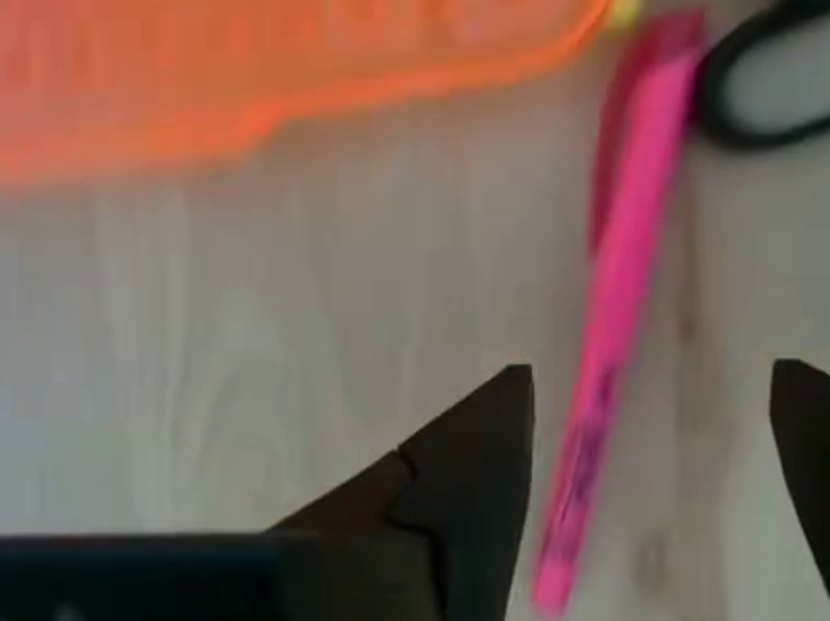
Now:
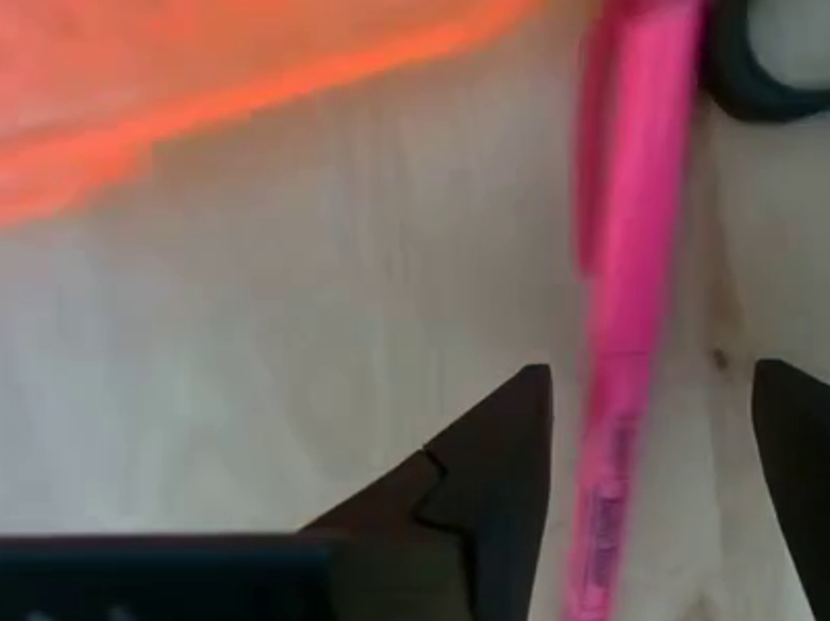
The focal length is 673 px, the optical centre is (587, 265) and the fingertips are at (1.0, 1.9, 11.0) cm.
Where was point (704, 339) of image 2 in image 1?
[678, 311]
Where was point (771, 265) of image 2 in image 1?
[731, 262]
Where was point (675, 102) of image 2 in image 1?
[668, 139]
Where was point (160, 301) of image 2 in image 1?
[239, 261]
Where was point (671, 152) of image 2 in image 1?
[663, 175]
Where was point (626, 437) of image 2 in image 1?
[609, 387]
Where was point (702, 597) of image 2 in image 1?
[660, 528]
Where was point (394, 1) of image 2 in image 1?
[477, 38]
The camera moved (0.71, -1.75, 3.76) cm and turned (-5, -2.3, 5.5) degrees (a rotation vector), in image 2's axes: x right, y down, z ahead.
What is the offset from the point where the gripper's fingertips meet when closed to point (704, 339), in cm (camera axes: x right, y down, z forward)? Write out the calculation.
Match in image 1: (678, 311)
Lens distortion: small
Without the rotation = (678, 311) rotated by (5, 2.3, -5.5) degrees = (707, 242)
Shift in y = 242 - 339 = -97 px
Pixels from centre = 242 - 265 = -23 px
Depth = (focal length * move down - pixels from centre * move ahead) / shift = (673 * (-1.75) - (-23) * 3.76) / (-97) = (-1177.75 - (-86.48)) / (-97) = -1091.27 / (-97) = 11.3 cm
Right of the camera = (x - centre x) * depth / focal length = (704 - 587) * 11.3 / 673 = 2.0 cm
Down from the camera = (y - centre y) * depth / focal length = (339 - 265) * 11.3 / 673 = 1.2 cm
Offset = (right, down, depth) - fingertips = (2.0, 1.2, 11.3) - (1.0, 1.9, 11.0) = (1.0, -0.7, 0.3) cm
Would the fingertips close on that exact spot? yes
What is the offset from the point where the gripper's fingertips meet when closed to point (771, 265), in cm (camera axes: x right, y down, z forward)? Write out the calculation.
Match in image 1: (731, 262)
Lens distortion: small
Without the rotation = (731, 262) rotated by (5, 2.3, -5.5) degrees = (756, 188)
Shift in y = 188 - 265 = -77 px
Pixels from centre = 188 - 265 = -77 px
Depth = (focal length * move down - pixels from centre * move ahead) / shift = (673 * (-1.75) - (-77) * 3.76) / (-77) = (-1177.75 - (-289.52)) / (-77) = -888.23 / (-77) = 11.5 cm
Right of the camera = (x - centre x) * depth / focal length = (771 - 587) * 11.5 / 673 = 3.1 cm
Down from the camera = (y - centre y) * depth / focal length = (265 - 265) * 11.5 / 673 = 0.0 cm
Offset = (right, down, depth) - fingertips = (3.1, 0.0, 11.5) - (1.0, 1.9, 11.0) = (2.1, -1.9, 0.5) cm
Would the fingertips close on that exact spot? maybe
